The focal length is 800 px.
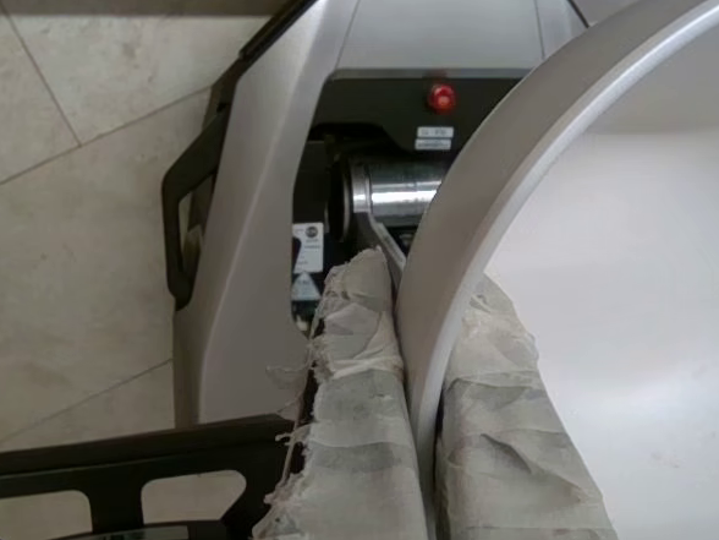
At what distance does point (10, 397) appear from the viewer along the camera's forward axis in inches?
43.87

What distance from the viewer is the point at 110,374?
3.742ft

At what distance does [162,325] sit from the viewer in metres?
1.132

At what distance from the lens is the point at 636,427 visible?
0.151 meters

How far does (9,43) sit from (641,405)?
38.66 inches

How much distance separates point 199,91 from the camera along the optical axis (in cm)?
103.2

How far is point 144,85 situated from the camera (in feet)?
3.330

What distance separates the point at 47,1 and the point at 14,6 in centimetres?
3.8

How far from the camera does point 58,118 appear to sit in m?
1.003

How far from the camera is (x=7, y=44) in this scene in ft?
3.143

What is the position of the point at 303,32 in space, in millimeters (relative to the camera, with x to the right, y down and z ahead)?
(-56, -234, 802)

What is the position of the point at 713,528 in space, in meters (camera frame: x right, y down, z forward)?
(0.066, 0.048, 0.145)

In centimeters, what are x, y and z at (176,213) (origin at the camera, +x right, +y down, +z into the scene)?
(-19.9, -6.0, 86.2)

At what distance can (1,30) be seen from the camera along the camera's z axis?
0.951 m
